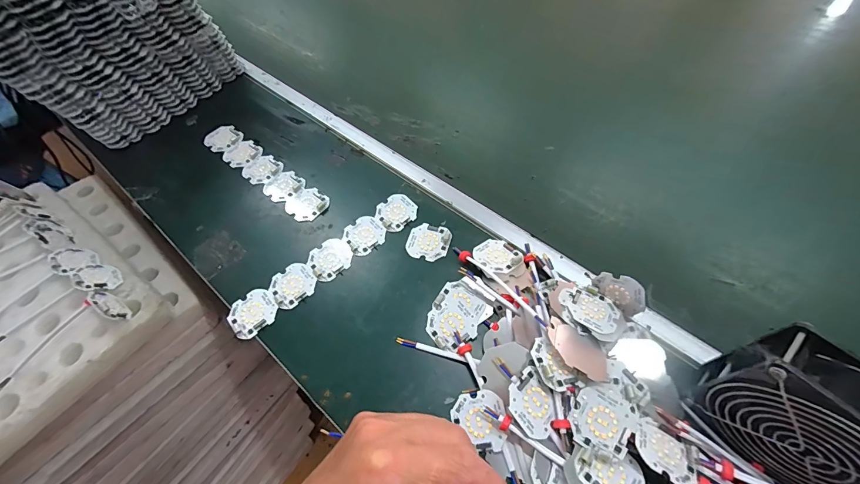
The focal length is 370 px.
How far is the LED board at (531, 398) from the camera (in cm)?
29.7
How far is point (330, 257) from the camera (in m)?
0.41
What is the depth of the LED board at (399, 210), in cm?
44.3
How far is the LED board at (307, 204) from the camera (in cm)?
45.7
